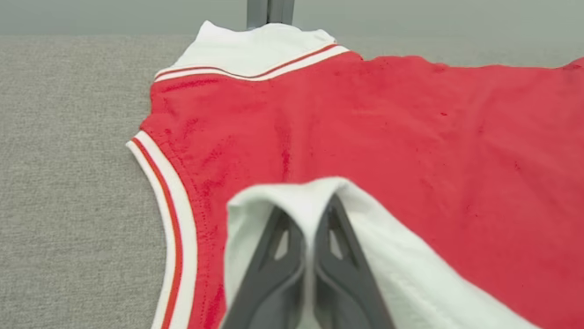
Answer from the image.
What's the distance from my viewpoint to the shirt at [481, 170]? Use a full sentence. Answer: From where the picture was taken, the shirt at [481, 170] is about 11.1 in away.
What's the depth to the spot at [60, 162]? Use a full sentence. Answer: Along the camera's viewing axis, the spot at [60, 162] is 9.8 in out.
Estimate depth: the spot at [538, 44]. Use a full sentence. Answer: The distance between the lens and the spot at [538, 44] is 19.0 in.
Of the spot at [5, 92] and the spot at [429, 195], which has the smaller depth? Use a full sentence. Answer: Of the spot at [5, 92] and the spot at [429, 195], the one in front from the camera's view is the spot at [429, 195].
